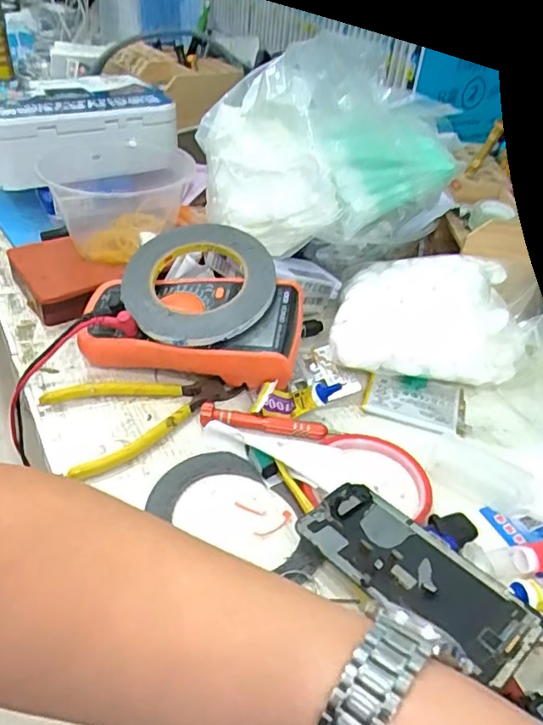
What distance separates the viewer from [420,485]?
415mm

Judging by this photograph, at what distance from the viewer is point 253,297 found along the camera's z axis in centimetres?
46.8

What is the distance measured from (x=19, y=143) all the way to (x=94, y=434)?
1.291ft

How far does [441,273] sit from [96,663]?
1.356 ft

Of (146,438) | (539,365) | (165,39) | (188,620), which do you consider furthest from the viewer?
(165,39)

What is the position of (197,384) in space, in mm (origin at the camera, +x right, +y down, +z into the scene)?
(-60, 18, 472)

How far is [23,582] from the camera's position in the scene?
232mm

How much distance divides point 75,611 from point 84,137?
0.569 m

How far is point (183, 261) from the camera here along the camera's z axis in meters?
0.567

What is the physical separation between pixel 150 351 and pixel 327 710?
12.97 inches

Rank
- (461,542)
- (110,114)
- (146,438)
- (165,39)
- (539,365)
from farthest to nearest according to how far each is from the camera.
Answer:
1. (165,39)
2. (110,114)
3. (539,365)
4. (146,438)
5. (461,542)

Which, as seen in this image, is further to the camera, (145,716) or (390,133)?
(390,133)

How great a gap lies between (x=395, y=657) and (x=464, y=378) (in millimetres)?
344

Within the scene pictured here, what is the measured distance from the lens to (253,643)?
0.203 metres

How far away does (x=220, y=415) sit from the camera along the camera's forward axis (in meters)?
0.444

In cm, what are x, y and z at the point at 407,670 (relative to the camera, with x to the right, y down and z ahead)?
(4.4, 10.0, 18.8)

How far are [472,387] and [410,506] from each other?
0.151 m

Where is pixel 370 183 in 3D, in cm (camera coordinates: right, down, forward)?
(9.1, -16.4, 53.3)

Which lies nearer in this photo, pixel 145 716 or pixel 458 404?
pixel 145 716

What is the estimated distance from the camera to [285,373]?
45.4 cm

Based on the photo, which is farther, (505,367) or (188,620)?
(505,367)

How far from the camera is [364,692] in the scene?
18.3cm

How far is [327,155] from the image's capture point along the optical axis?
49.9 cm
